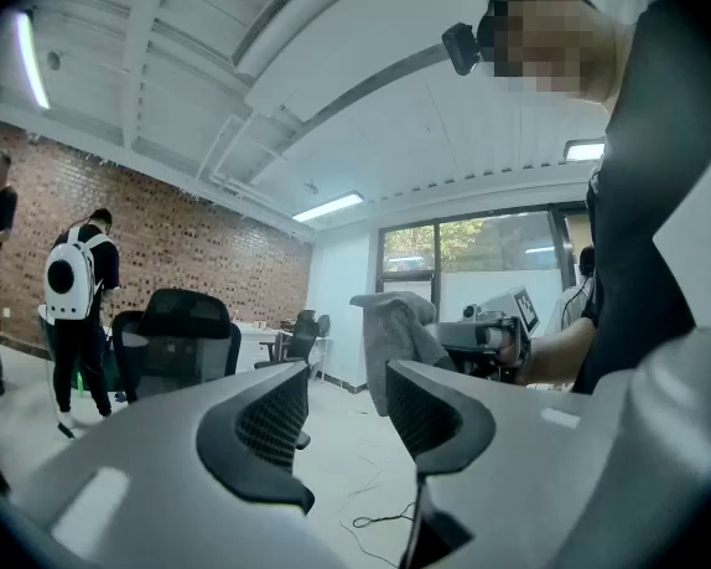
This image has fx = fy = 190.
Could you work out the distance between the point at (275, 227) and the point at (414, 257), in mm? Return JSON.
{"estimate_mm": 2431}
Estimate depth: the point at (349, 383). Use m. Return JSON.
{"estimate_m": 2.703}
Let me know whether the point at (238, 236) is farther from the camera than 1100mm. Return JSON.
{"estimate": true}
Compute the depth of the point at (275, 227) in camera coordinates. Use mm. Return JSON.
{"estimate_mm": 3085}
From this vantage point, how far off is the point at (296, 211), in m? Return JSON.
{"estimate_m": 2.964}
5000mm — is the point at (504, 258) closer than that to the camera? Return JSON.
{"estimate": true}
